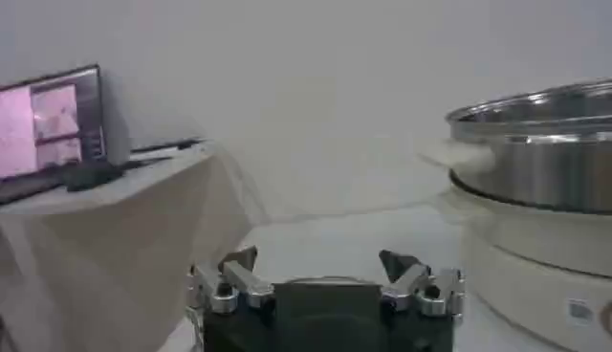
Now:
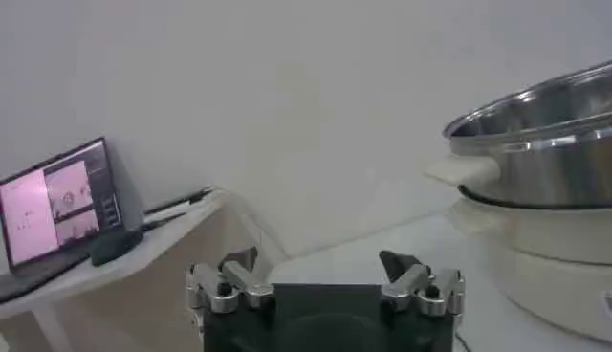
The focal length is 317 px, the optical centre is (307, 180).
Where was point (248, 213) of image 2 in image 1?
[235, 170]
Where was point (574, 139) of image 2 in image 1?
[577, 138]
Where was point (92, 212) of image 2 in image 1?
[76, 141]
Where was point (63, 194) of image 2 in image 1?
[48, 117]
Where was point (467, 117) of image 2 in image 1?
[473, 108]
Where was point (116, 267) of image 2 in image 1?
[89, 195]
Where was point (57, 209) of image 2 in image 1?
[41, 130]
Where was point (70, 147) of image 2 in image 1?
[61, 69]
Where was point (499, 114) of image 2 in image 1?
[507, 111]
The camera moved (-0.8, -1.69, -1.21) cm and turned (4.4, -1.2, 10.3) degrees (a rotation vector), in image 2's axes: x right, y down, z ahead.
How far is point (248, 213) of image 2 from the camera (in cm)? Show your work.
Match in image 1: (235, 170)
Lens distortion: small
Without the rotation = (235, 170) rotated by (-4.4, 1.2, -10.3) degrees = (243, 207)
Disparity in y = 207 − 213 = -6 px, too small to triangulate
Depth ≈ 76.7 cm
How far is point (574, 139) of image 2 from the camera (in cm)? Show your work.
Match in image 1: (577, 138)
Lens distortion: small
Without the rotation = (577, 138) rotated by (-4.4, 1.2, -10.3) degrees = (575, 114)
Disparity in y = 114 − 139 = -25 px
Pixels from centre = 114 − 180 = -66 px
Depth = (focal length × move down − pixels from centre × move ahead) / disparity = (317 × (-1.69) − (-66) × (-1.21)) / (-25) = (-535.73 − 79.86) / (-25) = -615.59 / (-25) = 24.6 cm
